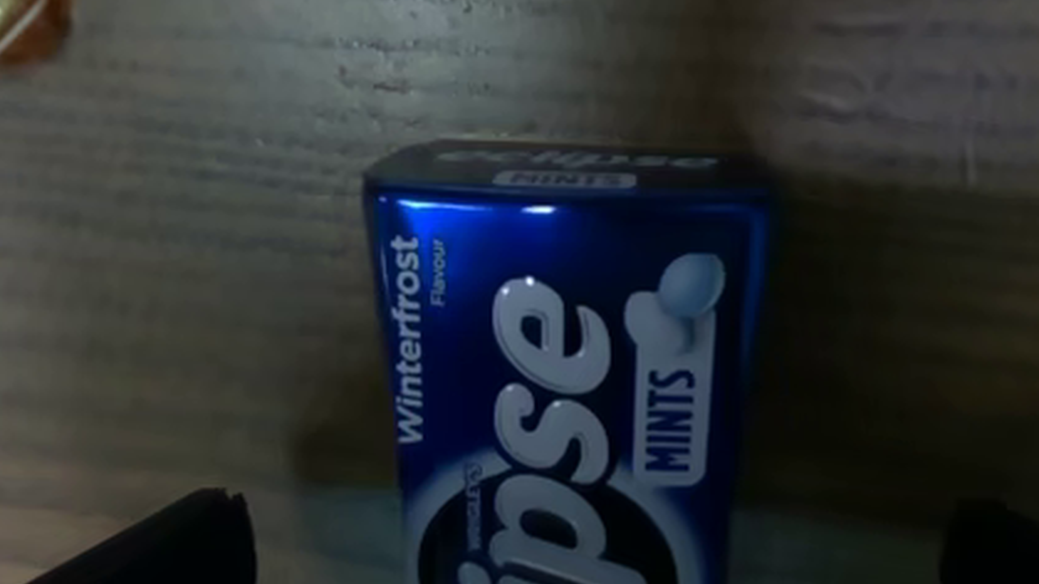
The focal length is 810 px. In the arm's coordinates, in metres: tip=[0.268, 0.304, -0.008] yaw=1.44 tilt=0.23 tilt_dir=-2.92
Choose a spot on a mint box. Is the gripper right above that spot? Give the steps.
Mint box: at (560, 414)
Where the gripper would land: (609, 499)
Error right in the picture ≈ -0.004 m
Error up in the picture ≈ 0.020 m
Picture right, in the arm's axes = (cos(yaw), sin(yaw)) = (cos(1.44), sin(1.44)) = (0.130, 0.991)
Picture up, in the arm's axes = (-sin(yaw), cos(yaw)) = (-0.991, 0.130)
Move = error right * picture right + error up * picture up = -0.004 * (0.130, 0.991) + 0.020 * (-0.991, 0.130) = (-0.020, -0.001) m
Target = tip + move = (0.268, 0.304) + (-0.020, -0.001) = (0.248, 0.303) m
Distance to move = sqrt((-0.020)^2 + (-0.001)^2) = 0.02002 m
Lined up (within 0.02 m)? 0.02002 >= 0.02, so no
